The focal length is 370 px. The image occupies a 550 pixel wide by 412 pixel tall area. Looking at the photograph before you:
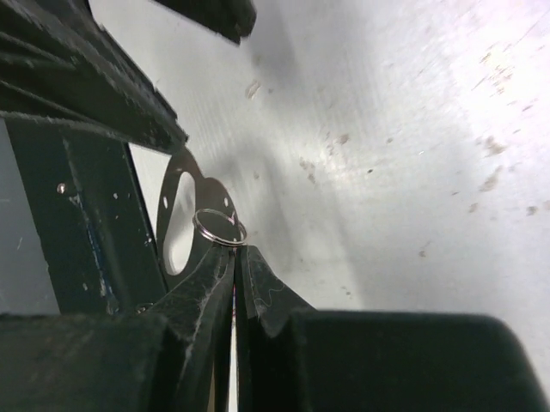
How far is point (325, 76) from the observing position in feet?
0.669

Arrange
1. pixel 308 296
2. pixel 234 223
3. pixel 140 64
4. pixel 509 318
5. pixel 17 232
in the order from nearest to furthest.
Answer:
pixel 234 223, pixel 509 318, pixel 308 296, pixel 140 64, pixel 17 232

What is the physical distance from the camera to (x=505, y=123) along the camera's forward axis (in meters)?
0.176

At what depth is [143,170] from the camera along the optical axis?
0.265 meters

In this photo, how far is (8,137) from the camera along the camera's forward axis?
1.065 ft

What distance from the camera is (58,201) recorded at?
306mm

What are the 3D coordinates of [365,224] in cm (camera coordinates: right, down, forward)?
(4.8, 1.0, 20.7)

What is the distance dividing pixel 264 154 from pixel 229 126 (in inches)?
1.15

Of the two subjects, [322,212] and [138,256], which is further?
[138,256]

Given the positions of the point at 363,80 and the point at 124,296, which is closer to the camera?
the point at 363,80

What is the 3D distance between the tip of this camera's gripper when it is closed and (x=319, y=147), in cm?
9.0

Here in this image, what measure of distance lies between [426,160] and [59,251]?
11.81 inches

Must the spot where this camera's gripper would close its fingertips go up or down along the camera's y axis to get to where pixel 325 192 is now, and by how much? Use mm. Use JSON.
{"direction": "up", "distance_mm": 25}

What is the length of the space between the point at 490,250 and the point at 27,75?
7.85 inches

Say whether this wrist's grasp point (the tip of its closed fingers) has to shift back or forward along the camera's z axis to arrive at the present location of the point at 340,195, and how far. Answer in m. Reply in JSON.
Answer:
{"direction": "forward", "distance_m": 0.062}

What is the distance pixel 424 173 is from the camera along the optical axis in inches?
7.55

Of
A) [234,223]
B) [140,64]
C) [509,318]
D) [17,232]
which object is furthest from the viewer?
[17,232]

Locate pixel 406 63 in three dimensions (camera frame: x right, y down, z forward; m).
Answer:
(0.064, -0.070, 0.188)

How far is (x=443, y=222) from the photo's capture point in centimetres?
19.2

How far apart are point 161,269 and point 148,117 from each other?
190 mm

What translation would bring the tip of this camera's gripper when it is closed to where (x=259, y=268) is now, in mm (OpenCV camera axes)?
(12, 0, -38)

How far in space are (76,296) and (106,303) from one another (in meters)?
0.040

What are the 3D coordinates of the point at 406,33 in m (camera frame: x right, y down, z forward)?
(0.063, -0.084, 0.186)

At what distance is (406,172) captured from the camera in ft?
0.639

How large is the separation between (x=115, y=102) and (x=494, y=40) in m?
0.165

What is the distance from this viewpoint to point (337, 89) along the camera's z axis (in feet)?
0.665
